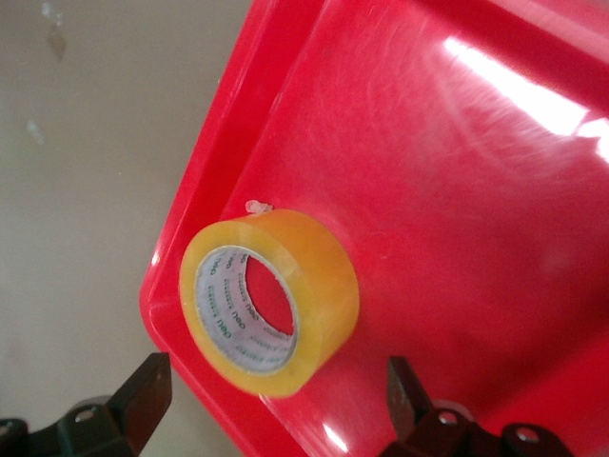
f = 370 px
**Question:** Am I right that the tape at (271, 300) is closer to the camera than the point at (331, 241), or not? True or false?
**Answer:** False.

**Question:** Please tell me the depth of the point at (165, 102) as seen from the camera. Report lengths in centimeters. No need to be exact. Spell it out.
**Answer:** Thirty centimetres.

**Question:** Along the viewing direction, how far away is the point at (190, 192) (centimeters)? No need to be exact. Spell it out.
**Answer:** Twenty-six centimetres.

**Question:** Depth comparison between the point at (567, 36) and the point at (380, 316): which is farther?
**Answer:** The point at (380, 316).

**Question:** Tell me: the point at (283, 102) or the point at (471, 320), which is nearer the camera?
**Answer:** The point at (471, 320).

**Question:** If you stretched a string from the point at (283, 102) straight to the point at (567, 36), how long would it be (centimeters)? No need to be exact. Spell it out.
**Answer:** Fifteen centimetres.

